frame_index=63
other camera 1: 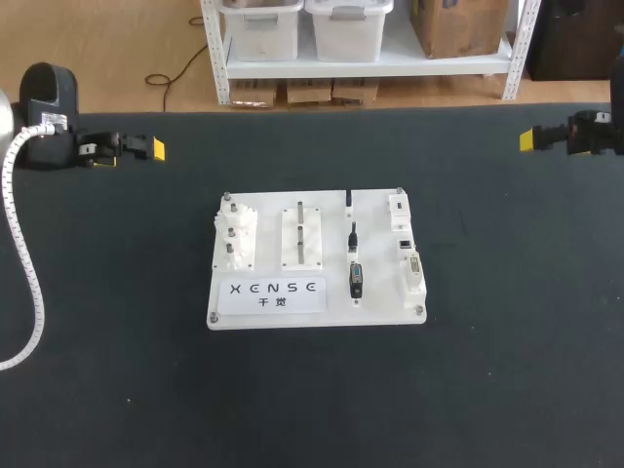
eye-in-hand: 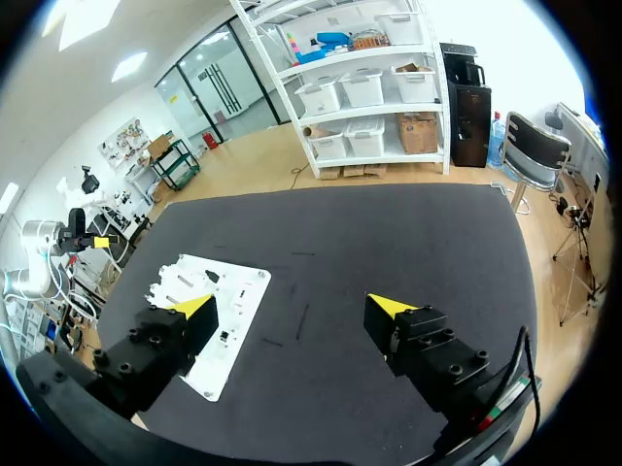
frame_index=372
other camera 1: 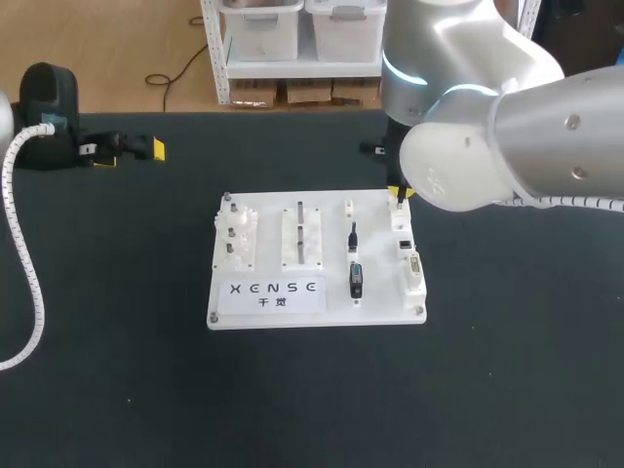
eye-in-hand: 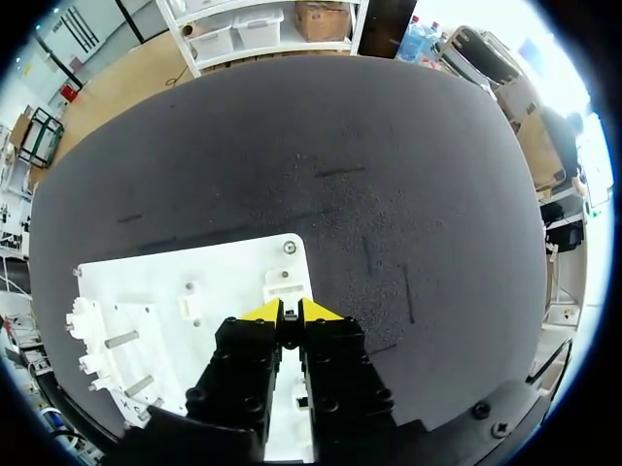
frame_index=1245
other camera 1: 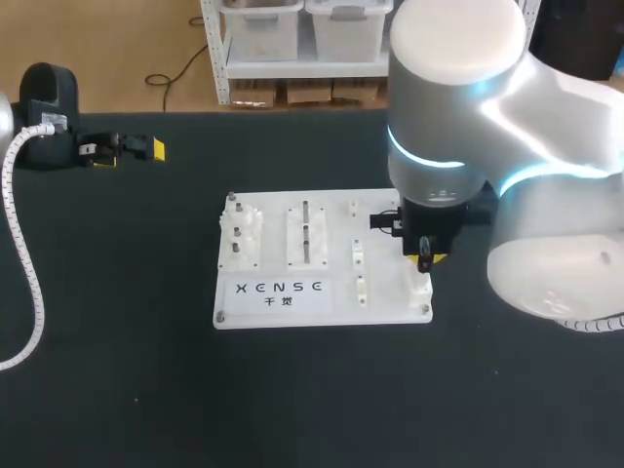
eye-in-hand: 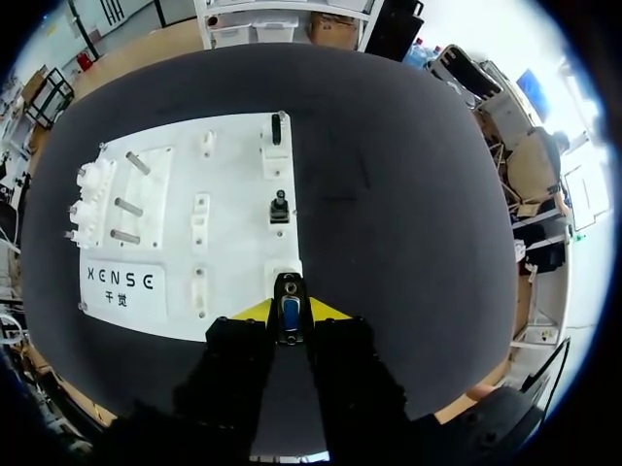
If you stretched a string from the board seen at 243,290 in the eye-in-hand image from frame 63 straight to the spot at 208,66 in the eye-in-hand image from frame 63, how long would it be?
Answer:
Close to 3.76 m.
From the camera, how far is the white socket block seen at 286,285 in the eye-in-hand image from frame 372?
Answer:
About 0.13 m from the camera.
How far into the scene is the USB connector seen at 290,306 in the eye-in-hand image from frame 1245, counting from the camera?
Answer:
0.10 m.
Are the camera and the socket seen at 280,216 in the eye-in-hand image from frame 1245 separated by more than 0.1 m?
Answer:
yes
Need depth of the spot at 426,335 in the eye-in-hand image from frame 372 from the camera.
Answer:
It's roughly 0.14 m from the lens.
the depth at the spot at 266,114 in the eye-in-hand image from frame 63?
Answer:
It's about 2.97 m away.
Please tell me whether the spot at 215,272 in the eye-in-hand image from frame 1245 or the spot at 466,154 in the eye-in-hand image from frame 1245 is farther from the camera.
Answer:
The spot at 466,154 in the eye-in-hand image from frame 1245 is farther.
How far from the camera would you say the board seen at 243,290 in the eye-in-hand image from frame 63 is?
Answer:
Somewhere near 0.32 m.
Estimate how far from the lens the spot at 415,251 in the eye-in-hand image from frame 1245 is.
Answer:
I'd estimate 0.21 m.
